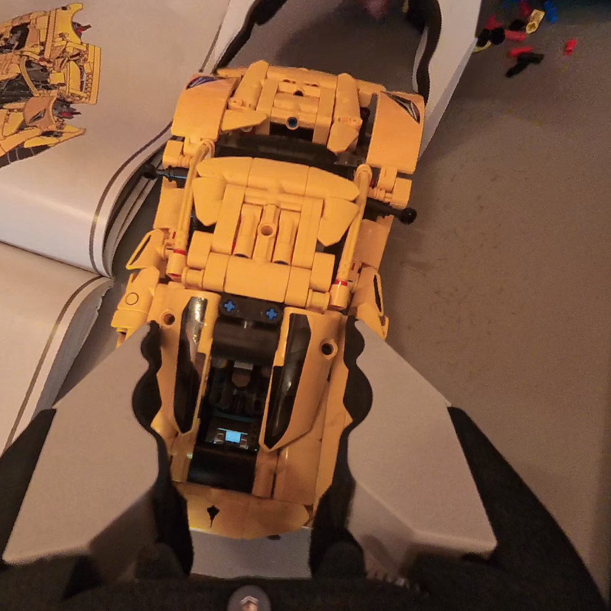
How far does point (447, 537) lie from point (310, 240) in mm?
111

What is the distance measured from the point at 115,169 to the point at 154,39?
0.472 feet

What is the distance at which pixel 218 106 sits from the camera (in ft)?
0.64

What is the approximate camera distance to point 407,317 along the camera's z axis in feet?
0.72

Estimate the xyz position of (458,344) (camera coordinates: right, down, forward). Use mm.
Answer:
(83, 25, 216)

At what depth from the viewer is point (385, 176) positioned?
0.19m

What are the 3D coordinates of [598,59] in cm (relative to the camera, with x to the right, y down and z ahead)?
(20.6, -17.1, 32.4)

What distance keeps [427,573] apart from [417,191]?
0.762 ft

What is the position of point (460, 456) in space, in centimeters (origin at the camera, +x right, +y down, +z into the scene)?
(3.2, 3.3, 7.9)

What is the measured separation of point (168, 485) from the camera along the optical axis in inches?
2.55

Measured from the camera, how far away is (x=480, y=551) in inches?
2.35

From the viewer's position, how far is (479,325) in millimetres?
223

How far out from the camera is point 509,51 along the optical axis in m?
0.32

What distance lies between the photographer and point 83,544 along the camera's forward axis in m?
0.05

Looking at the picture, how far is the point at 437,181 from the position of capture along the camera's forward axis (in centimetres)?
26.1
